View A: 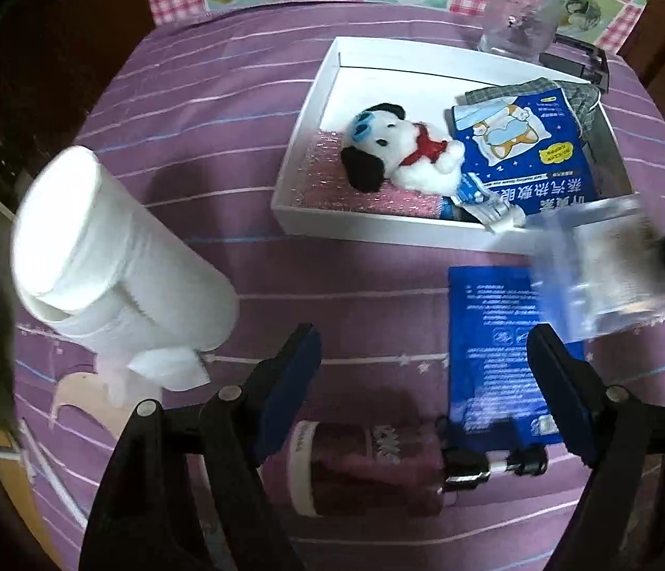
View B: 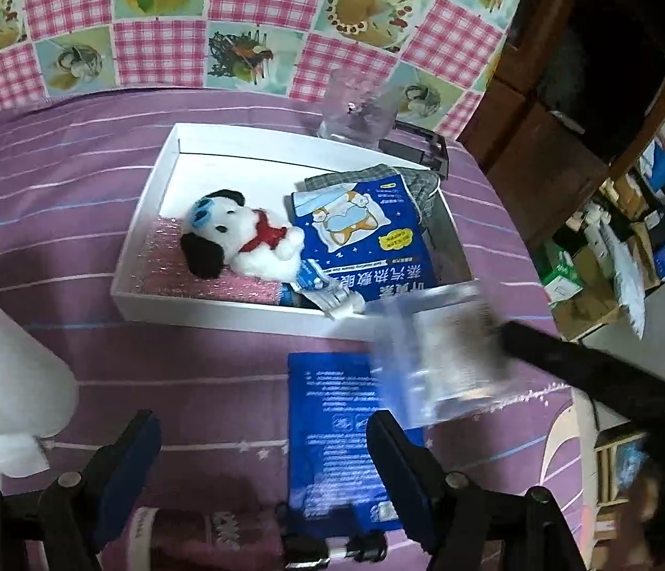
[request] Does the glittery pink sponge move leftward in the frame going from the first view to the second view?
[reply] yes
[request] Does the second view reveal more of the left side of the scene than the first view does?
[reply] no
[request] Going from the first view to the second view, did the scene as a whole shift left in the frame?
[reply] yes
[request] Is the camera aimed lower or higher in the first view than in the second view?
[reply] lower
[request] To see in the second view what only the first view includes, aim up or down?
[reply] down
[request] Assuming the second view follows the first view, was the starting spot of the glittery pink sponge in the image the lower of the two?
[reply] no
